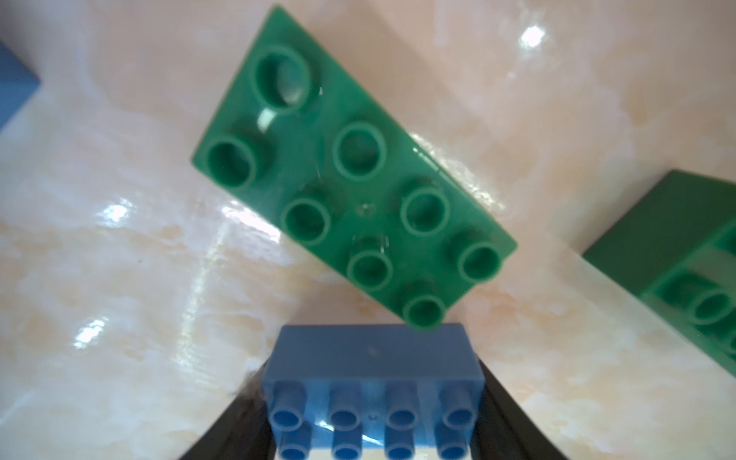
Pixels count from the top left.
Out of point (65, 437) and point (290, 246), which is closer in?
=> point (290, 246)
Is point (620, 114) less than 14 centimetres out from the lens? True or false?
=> true
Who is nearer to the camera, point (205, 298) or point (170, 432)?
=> point (205, 298)
